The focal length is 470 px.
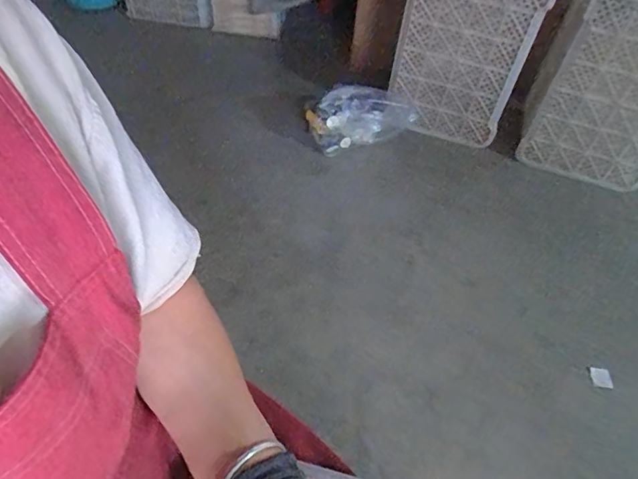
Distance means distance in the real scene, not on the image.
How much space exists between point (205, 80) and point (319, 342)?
1.440 meters

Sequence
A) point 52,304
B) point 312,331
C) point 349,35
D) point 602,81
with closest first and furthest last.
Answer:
point 52,304
point 312,331
point 602,81
point 349,35

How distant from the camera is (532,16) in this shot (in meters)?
1.348

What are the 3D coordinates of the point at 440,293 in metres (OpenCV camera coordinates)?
(0.344, 0.153, 1.342)

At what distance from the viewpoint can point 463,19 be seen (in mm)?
1400

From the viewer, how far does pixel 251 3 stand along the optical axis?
1998mm

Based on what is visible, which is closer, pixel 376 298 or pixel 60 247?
pixel 60 247

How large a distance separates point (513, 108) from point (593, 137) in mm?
352

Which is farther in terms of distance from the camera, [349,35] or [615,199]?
[349,35]

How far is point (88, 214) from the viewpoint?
0.779 ft

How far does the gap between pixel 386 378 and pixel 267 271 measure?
0.453 metres

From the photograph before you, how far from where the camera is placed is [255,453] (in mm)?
374

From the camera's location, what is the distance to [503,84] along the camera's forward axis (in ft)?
4.939

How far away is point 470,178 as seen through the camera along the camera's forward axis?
5.440 ft

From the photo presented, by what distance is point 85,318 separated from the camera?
0.241 meters

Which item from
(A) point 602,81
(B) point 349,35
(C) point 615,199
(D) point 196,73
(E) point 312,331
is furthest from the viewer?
(D) point 196,73

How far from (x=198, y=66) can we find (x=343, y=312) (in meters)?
1.431

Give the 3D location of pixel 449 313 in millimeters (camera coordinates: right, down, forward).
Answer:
(359, 204, 1306)

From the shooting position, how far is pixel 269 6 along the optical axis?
2003mm

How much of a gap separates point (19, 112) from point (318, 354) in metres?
1.105

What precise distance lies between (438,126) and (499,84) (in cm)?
26.1

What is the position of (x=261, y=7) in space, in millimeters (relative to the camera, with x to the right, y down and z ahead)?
(-243, -983, 2008)

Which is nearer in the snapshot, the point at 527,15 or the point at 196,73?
the point at 527,15
